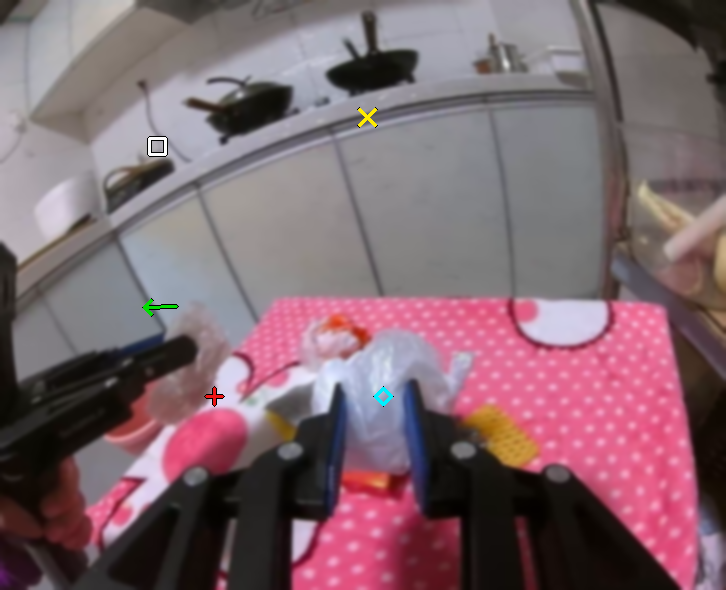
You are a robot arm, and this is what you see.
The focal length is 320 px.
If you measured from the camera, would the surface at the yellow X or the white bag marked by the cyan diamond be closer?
white bag marked by the cyan diamond
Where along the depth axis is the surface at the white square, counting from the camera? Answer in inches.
45.6
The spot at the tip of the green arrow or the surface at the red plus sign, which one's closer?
surface at the red plus sign
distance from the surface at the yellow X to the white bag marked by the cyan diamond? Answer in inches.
28.5
